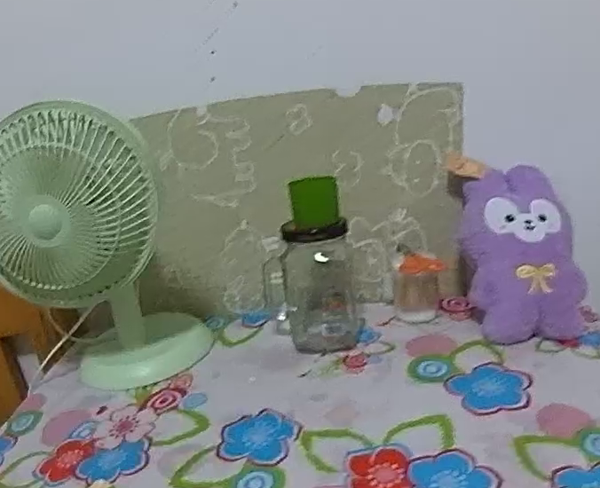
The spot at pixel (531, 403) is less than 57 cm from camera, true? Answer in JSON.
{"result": true}
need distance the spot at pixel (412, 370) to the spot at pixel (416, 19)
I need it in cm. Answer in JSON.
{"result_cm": 42.1}
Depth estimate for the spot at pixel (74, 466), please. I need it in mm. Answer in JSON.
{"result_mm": 449}
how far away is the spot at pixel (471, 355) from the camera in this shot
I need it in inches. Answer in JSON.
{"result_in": 21.4}
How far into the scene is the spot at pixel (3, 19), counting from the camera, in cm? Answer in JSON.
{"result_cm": 66.1}
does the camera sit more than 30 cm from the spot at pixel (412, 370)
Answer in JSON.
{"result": true}
